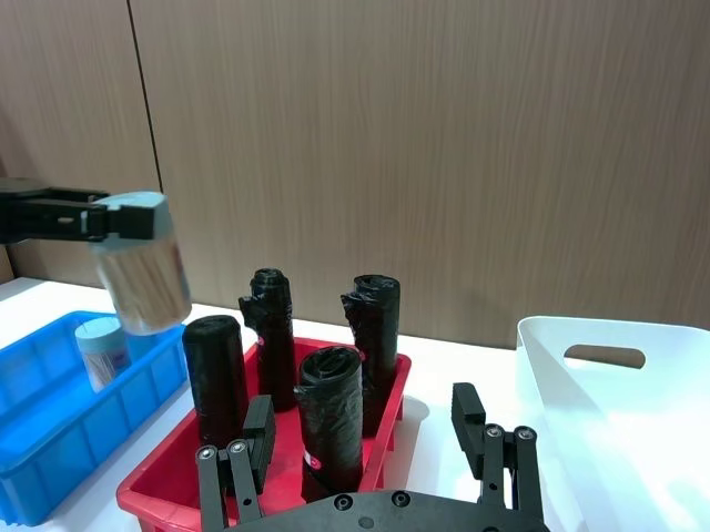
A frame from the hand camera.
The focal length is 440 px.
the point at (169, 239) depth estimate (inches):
10.6
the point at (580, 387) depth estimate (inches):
18.5
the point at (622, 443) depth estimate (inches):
17.3
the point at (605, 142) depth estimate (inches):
19.1
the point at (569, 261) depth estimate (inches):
21.4
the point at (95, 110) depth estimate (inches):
26.8
